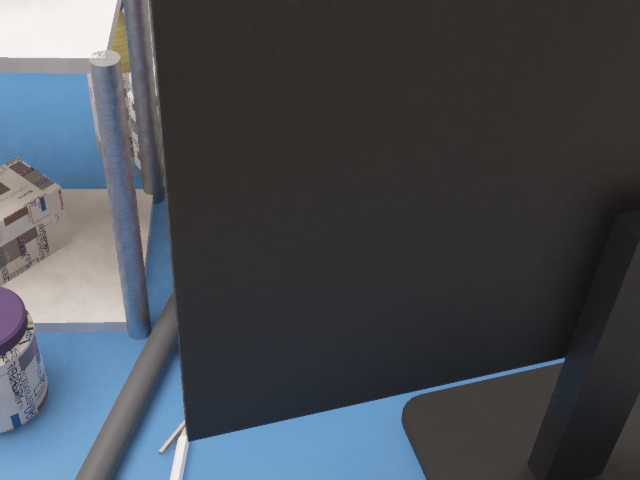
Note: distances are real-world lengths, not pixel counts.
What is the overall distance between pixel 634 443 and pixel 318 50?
505 mm

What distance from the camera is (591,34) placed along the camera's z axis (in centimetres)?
45.2

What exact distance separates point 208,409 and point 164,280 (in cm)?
33.7

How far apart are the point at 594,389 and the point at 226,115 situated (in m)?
0.361

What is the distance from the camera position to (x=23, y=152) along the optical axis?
1.020 meters

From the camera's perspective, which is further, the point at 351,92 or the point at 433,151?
the point at 433,151

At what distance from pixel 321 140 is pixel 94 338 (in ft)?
1.484

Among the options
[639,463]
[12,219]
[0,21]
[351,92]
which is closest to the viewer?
[351,92]

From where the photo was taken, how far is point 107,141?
2.209 feet

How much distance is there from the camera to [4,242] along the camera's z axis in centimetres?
82.4

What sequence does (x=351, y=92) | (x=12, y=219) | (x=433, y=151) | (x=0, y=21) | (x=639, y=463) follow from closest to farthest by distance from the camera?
(x=351, y=92) → (x=433, y=151) → (x=0, y=21) → (x=639, y=463) → (x=12, y=219)

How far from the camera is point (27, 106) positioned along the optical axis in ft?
3.564

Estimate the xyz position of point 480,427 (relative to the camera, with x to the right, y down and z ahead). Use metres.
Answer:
(0.135, 0.158, 0.759)

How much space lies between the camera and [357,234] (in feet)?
1.633

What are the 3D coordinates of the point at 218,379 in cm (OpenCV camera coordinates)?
(-6.2, 8.5, 54.5)

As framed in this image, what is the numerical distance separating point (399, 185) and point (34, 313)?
468 mm

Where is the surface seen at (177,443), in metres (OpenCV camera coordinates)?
(-0.117, 0.167, 0.737)

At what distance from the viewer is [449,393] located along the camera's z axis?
2.572ft

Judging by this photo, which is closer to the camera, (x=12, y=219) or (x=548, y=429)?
(x=548, y=429)

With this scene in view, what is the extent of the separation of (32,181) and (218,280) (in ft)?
1.406

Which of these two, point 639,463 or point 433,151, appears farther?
point 639,463

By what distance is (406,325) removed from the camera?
566 millimetres

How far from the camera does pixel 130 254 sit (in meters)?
0.752
